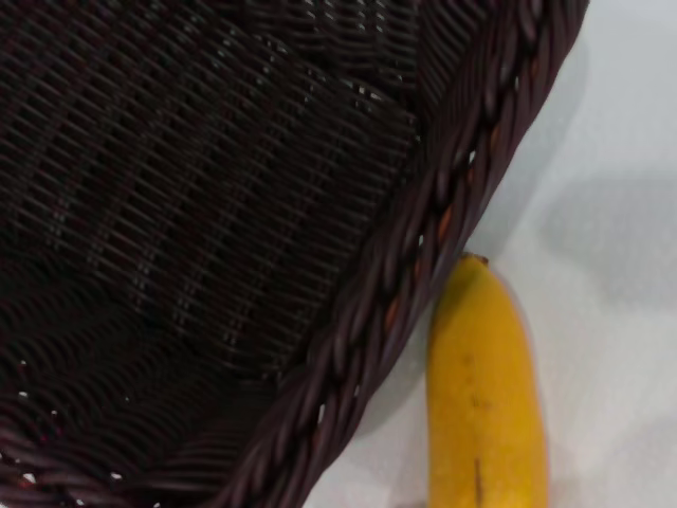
[INFO] depth of the spot at pixel column 643, row 388 (centimetres): 25.4
[INFO] Distance (the spot at pixel column 593, row 149, the spot at pixel column 574, row 134) (centimetres): 1.0
[INFO] table position in the image: column 624, row 159
